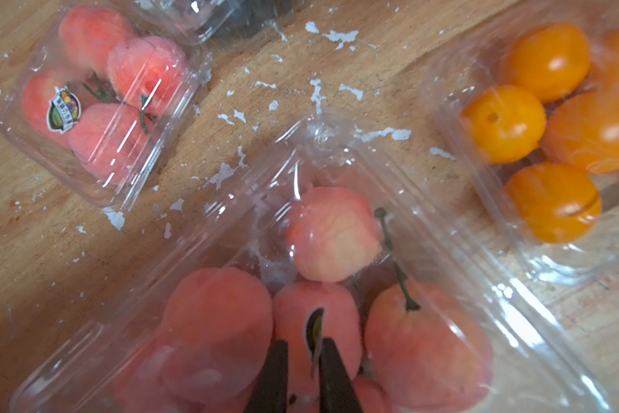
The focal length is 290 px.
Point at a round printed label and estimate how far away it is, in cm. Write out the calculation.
Pixel: (62, 110)
Edge pixels: (60, 133), (68, 89)
Size in the image = sqrt((68 - 60)^2 + (133 - 89)^2) = 45 px
Physical size: about 2.4 cm
Distance = focal length * physical size / size in the image = 290 * 2.4 / 45 = 15.5 cm
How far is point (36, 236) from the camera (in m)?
0.191
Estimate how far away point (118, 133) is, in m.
0.155
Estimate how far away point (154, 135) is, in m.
0.164
